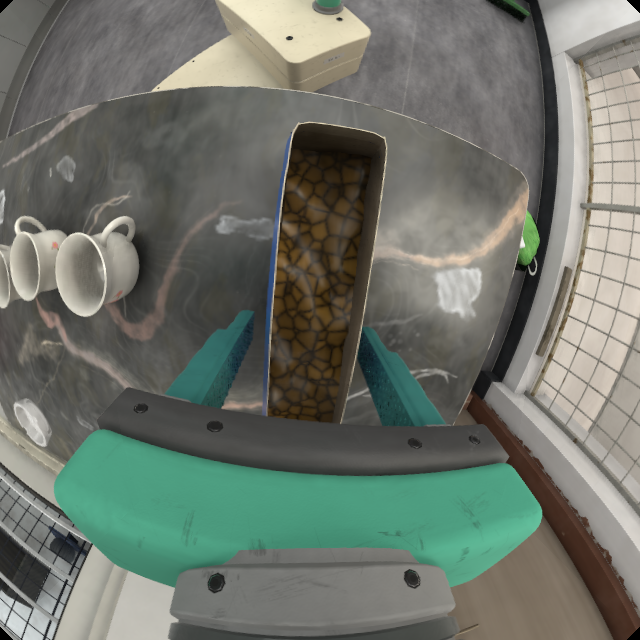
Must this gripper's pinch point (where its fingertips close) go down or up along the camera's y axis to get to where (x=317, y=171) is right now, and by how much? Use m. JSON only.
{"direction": "up", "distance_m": 0.108}

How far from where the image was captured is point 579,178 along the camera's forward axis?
0.67 metres

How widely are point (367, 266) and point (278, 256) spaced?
0.182ft

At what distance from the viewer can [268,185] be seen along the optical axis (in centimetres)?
20.1

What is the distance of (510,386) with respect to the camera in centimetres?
103.0

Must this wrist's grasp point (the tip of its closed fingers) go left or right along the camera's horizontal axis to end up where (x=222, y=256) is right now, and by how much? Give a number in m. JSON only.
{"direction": "left", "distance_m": 0.074}

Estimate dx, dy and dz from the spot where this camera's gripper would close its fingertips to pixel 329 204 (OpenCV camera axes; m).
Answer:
(0.017, -0.085, -0.046)

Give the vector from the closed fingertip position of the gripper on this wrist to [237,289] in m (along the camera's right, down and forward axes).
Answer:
(-0.062, -0.037, 0.021)

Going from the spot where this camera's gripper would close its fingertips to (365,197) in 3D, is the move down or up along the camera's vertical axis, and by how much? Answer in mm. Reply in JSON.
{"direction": "up", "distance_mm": 91}

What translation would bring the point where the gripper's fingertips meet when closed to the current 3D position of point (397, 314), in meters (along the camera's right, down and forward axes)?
(0.083, -0.015, 0.035)

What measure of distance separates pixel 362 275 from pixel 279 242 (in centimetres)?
5.6

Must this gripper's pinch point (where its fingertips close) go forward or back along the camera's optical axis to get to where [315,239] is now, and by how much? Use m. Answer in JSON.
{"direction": "back", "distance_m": 0.042}

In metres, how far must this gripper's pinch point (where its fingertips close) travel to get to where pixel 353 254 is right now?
0.07

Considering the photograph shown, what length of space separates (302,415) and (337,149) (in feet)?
0.62

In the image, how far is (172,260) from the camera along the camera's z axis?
0.708 feet

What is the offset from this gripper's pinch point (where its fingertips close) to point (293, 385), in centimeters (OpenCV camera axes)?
(-0.8, 3.6, -2.4)

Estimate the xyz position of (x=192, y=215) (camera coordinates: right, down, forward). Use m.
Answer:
(-0.112, -0.092, 0.204)

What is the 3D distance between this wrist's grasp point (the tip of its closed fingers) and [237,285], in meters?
0.08

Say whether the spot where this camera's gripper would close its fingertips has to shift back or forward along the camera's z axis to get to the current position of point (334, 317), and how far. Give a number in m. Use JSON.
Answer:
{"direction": "back", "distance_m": 0.034}

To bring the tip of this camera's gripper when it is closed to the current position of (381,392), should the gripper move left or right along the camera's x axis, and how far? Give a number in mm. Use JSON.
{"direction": "right", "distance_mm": 44}
